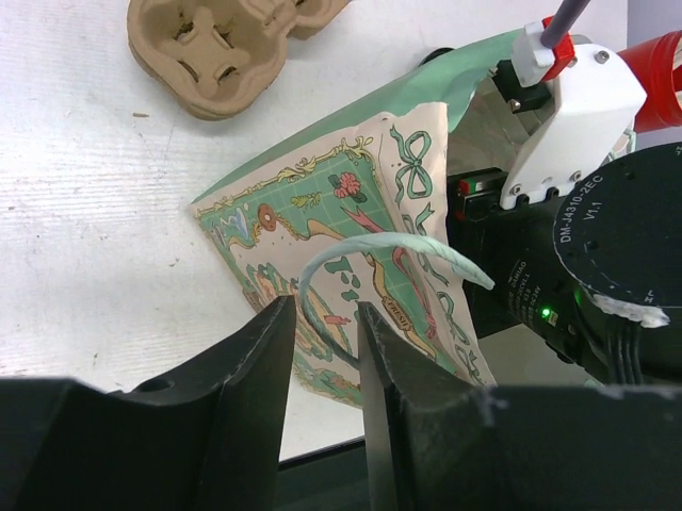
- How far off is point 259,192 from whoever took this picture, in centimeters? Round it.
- 26 centimeters
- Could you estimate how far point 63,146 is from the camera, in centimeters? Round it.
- 33 centimeters
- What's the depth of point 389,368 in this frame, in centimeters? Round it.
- 9 centimeters
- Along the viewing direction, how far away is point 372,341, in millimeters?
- 102 millimeters
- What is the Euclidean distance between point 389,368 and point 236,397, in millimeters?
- 31 millimeters
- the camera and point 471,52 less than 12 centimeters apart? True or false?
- False
